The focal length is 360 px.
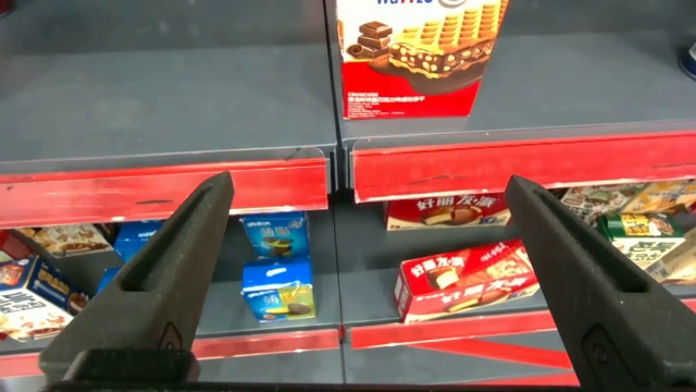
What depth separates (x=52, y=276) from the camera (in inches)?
19.68

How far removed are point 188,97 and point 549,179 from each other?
0.291m

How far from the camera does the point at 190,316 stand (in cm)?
8.7

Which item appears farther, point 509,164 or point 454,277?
point 454,277

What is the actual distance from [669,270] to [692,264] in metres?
0.028

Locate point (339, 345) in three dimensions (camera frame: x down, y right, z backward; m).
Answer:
(0.249, -0.011, -0.583)

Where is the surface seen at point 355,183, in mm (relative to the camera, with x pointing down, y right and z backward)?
(-8, 6, -257)

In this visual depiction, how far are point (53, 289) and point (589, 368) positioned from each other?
0.636 meters

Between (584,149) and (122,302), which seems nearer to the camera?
(122,302)

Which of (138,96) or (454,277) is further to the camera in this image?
(454,277)

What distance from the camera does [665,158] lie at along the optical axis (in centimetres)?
26.5

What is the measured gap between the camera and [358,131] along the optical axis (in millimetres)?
253

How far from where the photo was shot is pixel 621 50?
1.025 ft

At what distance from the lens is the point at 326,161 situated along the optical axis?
9.89 inches

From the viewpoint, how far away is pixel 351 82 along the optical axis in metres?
0.232

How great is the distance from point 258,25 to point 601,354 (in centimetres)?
36.9

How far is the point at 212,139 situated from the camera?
0.258m

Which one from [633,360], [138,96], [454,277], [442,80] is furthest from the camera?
[454,277]

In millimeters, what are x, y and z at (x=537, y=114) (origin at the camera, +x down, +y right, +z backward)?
(-60, 143, -264)

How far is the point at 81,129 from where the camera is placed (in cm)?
26.8

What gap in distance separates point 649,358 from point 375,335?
1.814 ft

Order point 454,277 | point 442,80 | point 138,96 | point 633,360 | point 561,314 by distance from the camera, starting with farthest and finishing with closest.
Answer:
point 454,277 > point 138,96 > point 442,80 > point 561,314 > point 633,360
